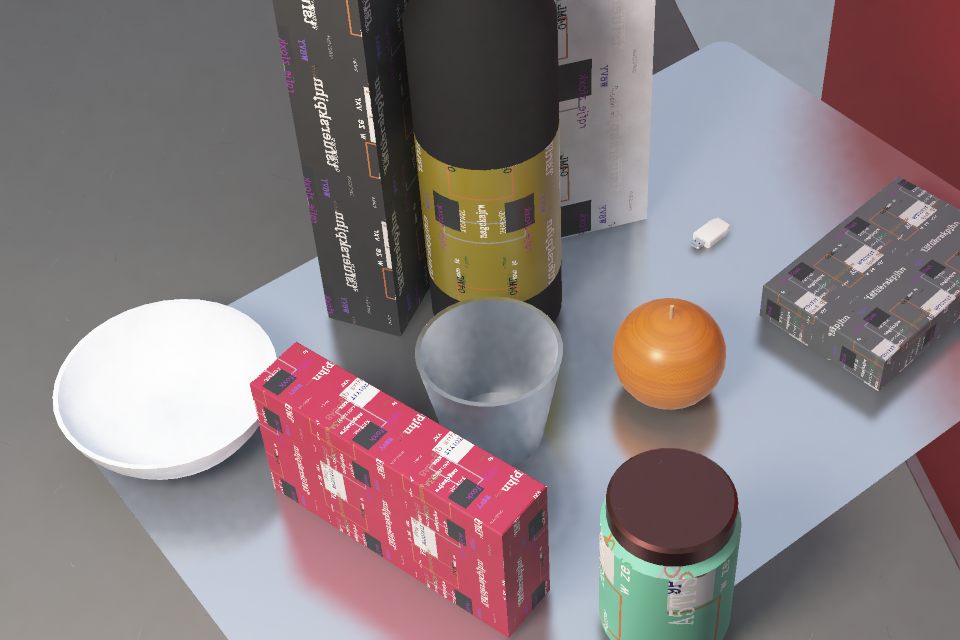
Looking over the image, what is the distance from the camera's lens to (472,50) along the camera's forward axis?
32.96 inches

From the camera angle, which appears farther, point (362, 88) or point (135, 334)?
point (135, 334)

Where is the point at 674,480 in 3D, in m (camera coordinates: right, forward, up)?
(0.100, 0.791, -0.083)

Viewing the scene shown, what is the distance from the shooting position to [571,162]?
1.027m

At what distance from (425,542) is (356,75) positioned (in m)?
0.264

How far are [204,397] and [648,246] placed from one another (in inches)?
12.63

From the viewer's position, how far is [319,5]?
83.8 centimetres

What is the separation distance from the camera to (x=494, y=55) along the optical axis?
0.838m

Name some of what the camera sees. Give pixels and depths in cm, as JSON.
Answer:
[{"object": "cup", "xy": [491, 369], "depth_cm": 96.6}, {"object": "jar", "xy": [668, 548], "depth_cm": 76.2}]

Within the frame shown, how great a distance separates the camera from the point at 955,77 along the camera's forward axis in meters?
1.517

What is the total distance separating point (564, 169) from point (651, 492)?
1.016ft

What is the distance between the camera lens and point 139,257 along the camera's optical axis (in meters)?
1.085

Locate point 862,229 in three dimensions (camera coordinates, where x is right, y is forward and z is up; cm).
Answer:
(25.5, 102.6, 6.0)

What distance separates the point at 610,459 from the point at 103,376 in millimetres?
325

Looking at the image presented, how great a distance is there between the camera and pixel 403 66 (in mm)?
908

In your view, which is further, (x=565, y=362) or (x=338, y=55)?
(x=565, y=362)

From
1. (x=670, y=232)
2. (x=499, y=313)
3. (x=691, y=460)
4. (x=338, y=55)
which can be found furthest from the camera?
(x=670, y=232)

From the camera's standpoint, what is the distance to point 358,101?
34.58 inches
